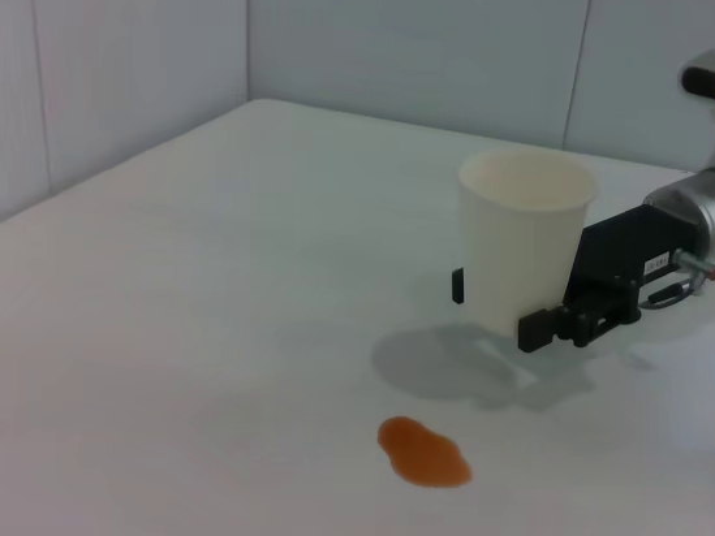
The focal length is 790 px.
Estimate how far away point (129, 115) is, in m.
0.71
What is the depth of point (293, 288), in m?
0.54
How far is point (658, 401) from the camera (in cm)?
46.6
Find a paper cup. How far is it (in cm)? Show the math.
Location: (525, 197)
Edge pixels: (526, 148), (531, 311)
Size in pixels = sqrt((531 - 526)^2 + (311 - 148)^2) = 163 px
Real size: about 8.7 cm
Depth = focal length * real size / size in pixels = 790 * 8.7 / 163 = 42.2 cm
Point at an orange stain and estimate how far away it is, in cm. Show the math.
Location: (426, 457)
Edge pixels: (378, 433), (467, 481)
Size in pixels = sqrt((467 - 378)^2 + (481 - 433)^2) = 101 px
Real size: about 5.2 cm
Depth = focal length * real size / size in pixels = 790 * 5.2 / 101 = 40.7 cm
